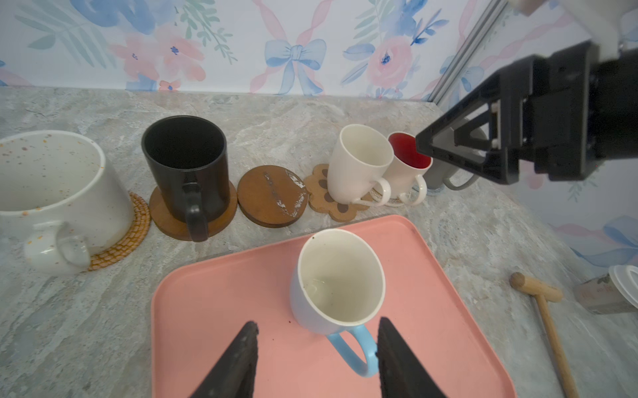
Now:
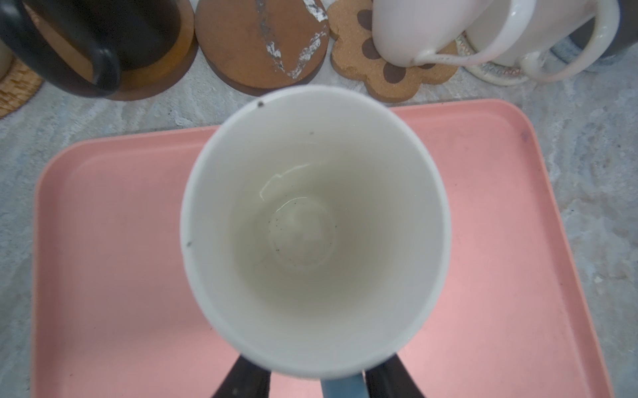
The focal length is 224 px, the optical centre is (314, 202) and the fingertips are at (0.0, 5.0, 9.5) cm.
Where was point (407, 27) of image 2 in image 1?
[346, 190]
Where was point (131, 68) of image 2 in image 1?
[208, 221]
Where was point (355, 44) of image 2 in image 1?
[320, 196]
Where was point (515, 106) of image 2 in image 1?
[405, 217]
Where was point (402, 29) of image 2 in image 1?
[343, 189]
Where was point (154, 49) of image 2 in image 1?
[219, 209]
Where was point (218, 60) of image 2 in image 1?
[252, 212]
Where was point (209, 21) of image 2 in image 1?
[245, 193]
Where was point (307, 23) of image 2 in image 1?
[295, 189]
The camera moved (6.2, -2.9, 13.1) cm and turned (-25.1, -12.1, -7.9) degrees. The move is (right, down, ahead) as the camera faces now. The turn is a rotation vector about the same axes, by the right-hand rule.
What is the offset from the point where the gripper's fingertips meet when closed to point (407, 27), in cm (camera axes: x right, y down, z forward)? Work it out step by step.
In image 1: (346, 190)
Lens distortion: small, but non-square pixels can throw off triangulation
Estimated depth ≈ 15.9 cm
Right of the camera ≈ 6.6 cm
Down from the camera ≈ -11.7 cm
Offset = (right, down, depth) - fingertips = (6.6, -11.7, 15.9) - (0.0, 5.0, 9.5) = (6.6, -16.7, 6.4) cm
Between the fingers? no
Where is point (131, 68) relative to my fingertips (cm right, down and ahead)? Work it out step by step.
In image 1: (208, 221)
Lens distortion: small
Without the rotation = (208, 221) rotated by (25.1, 12.1, 7.9) degrees = (262, 110)
Disparity in x = 262 - 131 = 131 px
Pixels from centre = 262 - 314 = -52 px
Depth = (focal length * move right - pixels from centre * move ahead) / disparity = (224 * 6.2 - (-52) * 13.1) / 131 = (1388.8 - (-681.2)) / 131 = 2070 / 131 = 15.8 cm
Right of the camera ≈ -13.0 cm
Down from the camera ≈ -8.9 cm
Offset = (right, down, depth) - fingertips = (-13.0, -8.9, 15.8) - (0.0, 5.0, 9.5) = (-13.0, -13.9, 6.3) cm
Between the fingers? no
